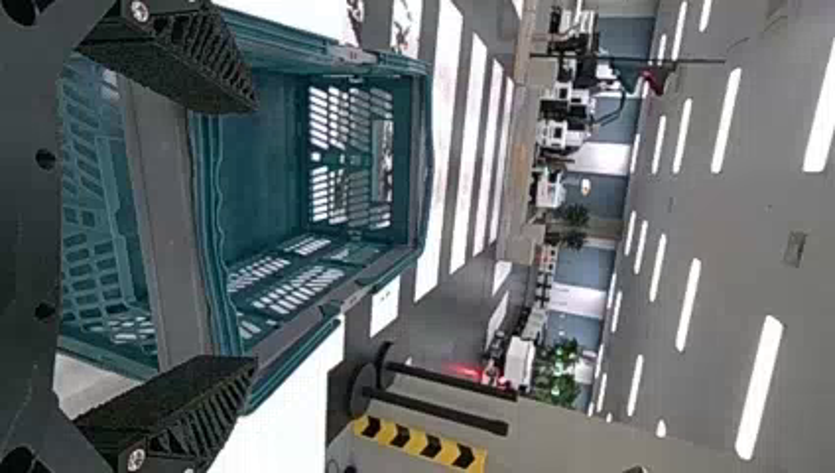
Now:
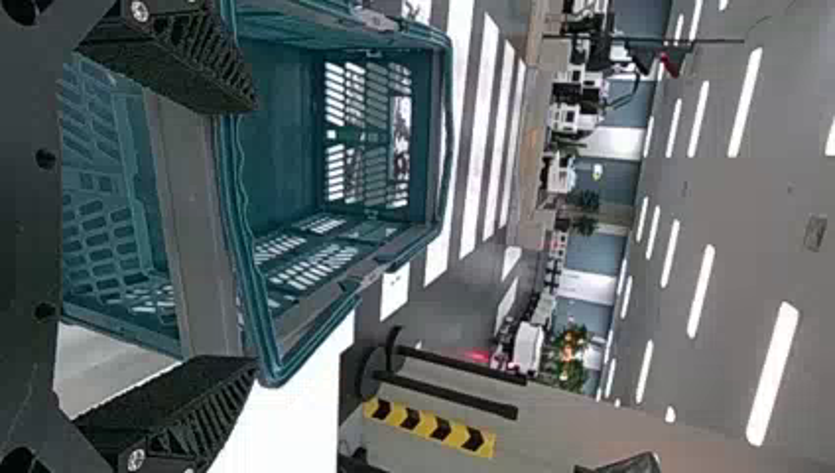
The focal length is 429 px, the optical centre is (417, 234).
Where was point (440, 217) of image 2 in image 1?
[421, 238]
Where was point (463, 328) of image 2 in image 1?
[454, 343]
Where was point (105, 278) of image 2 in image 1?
[88, 308]
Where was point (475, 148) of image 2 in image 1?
[464, 166]
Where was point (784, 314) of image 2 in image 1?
[769, 328]
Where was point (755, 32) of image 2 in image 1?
[734, 53]
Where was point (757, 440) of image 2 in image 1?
[746, 454]
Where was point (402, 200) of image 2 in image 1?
[385, 221]
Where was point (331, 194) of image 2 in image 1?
[316, 215]
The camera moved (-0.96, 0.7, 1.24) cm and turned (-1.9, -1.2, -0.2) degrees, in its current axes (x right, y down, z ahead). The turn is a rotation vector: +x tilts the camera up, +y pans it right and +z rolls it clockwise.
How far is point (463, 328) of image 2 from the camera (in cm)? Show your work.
In image 1: (454, 343)
Lens distortion: small
Without the rotation = (454, 343) rotated by (1.9, 1.2, 0.2) degrees = (462, 328)
Shift in x = 462 - 463 = -1 px, too small to triangulate
Depth by eye ~ 480.7 cm
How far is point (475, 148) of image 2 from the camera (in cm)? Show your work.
In image 1: (464, 166)
Lens distortion: small
Without the rotation = (464, 166) rotated by (1.9, 1.2, 0.2) degrees = (474, 151)
Shift in y = 151 - 148 = 3 px, too small to triangulate
Depth by eye ~ 405.2 cm
